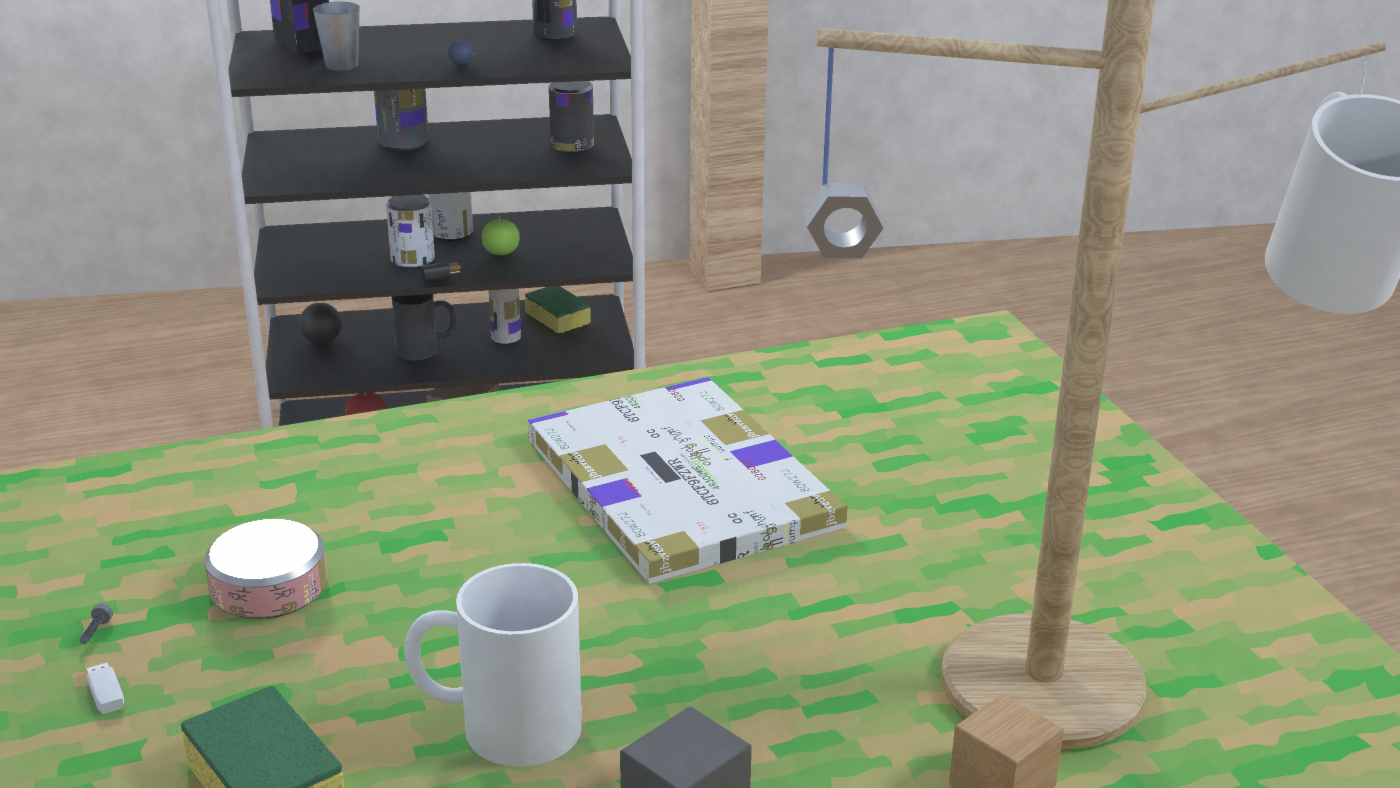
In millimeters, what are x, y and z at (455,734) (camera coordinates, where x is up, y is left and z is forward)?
(-223, 160, 1157)

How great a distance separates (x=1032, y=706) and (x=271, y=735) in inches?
19.34

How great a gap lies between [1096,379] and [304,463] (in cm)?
68.3

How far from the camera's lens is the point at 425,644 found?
4.072 feet

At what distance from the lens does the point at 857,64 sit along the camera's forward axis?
3747 mm

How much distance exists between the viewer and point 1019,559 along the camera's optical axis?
4.397 feet

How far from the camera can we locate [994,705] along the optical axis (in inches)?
43.84

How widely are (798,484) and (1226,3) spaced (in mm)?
2804

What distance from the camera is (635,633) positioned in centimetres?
125.5

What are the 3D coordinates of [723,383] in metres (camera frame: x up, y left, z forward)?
(0.009, -0.021, 1.579)

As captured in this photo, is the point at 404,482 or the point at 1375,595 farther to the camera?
the point at 1375,595

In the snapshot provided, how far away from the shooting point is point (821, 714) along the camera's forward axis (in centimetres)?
117.8

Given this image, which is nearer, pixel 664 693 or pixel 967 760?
pixel 967 760

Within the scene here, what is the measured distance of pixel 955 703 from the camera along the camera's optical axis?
117.9 cm

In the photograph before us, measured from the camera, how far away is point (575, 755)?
3.741 ft

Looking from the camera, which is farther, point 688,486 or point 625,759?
point 688,486

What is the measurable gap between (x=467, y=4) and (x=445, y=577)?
2432mm
